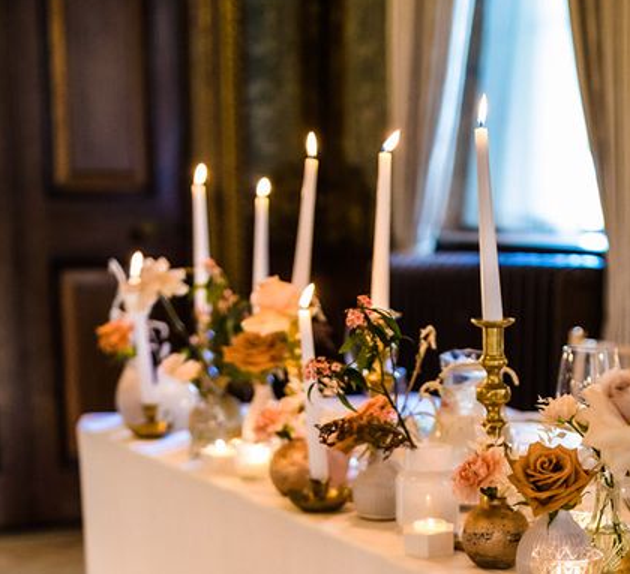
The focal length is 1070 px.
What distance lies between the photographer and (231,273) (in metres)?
4.45

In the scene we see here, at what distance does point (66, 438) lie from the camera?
4.31 meters

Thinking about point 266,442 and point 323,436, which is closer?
point 323,436

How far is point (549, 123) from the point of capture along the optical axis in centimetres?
343

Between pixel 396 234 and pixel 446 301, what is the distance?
47 cm

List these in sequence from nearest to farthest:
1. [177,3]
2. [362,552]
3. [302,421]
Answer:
[362,552] < [302,421] < [177,3]

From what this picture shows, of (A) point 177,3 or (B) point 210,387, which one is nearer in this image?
(B) point 210,387

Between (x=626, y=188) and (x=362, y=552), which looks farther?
(x=626, y=188)

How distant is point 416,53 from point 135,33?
1156 millimetres

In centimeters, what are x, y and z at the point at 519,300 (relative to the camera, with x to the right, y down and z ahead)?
(62, 4, 320)

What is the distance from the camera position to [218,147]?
14.4 feet

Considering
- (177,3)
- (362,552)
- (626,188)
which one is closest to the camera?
(362,552)

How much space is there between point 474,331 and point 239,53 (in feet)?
5.46

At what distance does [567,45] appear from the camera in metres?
3.36

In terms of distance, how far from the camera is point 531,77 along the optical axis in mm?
3499

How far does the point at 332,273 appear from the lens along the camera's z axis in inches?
168

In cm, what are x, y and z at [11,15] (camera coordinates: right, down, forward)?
(-114, -102, 414)

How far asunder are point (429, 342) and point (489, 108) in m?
2.41

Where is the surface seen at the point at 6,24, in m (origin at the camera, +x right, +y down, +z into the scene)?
(-1.15, -0.98, 4.14)

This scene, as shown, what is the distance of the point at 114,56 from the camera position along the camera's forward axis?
4250 millimetres

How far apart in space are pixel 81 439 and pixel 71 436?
2.16 m

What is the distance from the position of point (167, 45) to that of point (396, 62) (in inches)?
38.4

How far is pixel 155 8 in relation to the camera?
4.26 metres
